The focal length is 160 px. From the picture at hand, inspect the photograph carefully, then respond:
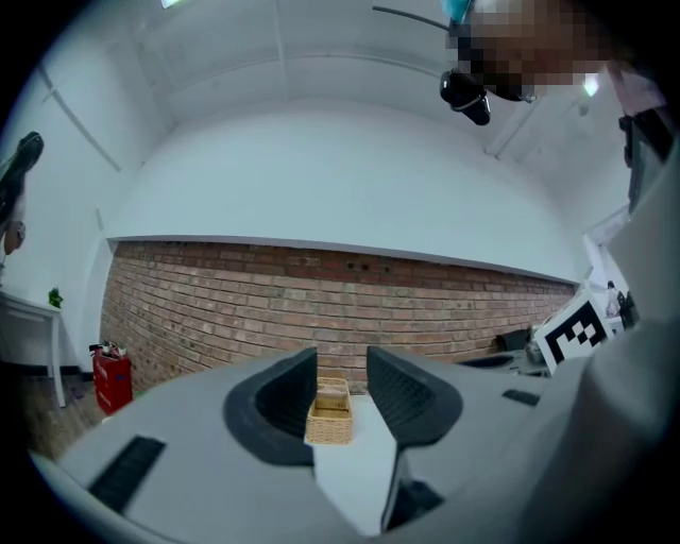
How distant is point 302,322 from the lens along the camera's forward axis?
2.311 ft

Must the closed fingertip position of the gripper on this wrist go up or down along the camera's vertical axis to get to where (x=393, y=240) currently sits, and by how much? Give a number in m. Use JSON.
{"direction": "up", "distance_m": 0.185}

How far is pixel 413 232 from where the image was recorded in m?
0.72

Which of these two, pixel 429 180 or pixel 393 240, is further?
pixel 429 180

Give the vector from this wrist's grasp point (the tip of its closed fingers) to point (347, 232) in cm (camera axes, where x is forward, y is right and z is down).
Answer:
(58.7, 2.5, -22.0)

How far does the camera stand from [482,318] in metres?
0.75

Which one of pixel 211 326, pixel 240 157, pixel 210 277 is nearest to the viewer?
pixel 211 326

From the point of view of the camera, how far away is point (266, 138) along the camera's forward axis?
871mm

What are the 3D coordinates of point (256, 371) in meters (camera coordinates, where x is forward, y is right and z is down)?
(0.064, -0.040, 0.049)

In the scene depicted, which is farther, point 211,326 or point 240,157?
point 240,157

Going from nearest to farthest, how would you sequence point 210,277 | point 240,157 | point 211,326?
point 211,326 → point 210,277 → point 240,157

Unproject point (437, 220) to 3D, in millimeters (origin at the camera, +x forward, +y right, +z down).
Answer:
(749, 508, -259)

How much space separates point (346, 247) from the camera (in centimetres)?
71.5

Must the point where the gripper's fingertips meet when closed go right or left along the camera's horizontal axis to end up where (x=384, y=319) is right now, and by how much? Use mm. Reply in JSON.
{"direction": "right", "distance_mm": 199}

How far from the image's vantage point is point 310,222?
0.70 meters

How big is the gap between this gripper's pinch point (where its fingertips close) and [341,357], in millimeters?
653

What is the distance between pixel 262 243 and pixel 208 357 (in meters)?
0.65

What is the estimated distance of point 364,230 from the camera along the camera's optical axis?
704 millimetres

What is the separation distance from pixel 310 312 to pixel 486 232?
1.11 m

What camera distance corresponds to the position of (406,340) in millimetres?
703

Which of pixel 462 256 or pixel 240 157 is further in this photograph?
pixel 240 157

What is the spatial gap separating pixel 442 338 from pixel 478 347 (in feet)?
0.93

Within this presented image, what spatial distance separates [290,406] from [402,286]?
789 mm

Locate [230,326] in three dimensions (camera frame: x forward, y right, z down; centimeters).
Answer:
(67.1, -54.1, 28.0)

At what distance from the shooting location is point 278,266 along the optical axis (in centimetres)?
78.0

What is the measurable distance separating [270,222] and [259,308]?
411mm

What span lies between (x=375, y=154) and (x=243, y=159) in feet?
2.72
